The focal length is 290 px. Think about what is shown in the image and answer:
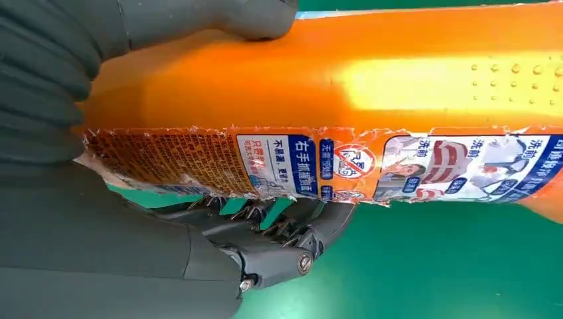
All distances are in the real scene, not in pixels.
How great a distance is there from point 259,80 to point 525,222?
0.583 ft

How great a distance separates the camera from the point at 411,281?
222 mm

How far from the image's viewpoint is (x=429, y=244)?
0.200 m

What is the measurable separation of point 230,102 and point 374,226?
0.160m

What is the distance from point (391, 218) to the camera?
203mm

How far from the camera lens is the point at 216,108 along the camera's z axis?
96 millimetres

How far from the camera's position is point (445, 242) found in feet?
0.635

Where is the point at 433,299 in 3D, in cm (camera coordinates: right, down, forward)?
(11.9, 10.8, 22.2)

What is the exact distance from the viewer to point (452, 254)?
196 millimetres

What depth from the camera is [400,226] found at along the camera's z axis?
0.664ft

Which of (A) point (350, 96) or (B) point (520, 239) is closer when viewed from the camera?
(A) point (350, 96)

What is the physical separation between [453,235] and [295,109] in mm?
161

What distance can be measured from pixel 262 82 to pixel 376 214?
15.2 cm

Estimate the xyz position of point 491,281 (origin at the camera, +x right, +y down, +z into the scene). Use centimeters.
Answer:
(14.3, 8.2, 19.4)

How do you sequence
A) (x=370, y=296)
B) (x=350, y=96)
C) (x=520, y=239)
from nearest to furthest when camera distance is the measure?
(x=350, y=96)
(x=520, y=239)
(x=370, y=296)

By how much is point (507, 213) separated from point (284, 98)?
0.161 meters

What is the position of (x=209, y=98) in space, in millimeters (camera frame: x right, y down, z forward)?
(-24, -21, 95)

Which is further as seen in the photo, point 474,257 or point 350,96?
point 474,257

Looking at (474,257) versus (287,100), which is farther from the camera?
(474,257)

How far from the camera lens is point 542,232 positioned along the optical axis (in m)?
0.165

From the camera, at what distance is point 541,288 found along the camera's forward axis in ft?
0.596

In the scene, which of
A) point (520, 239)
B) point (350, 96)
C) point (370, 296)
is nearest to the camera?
point (350, 96)

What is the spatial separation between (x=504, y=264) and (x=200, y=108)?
210mm
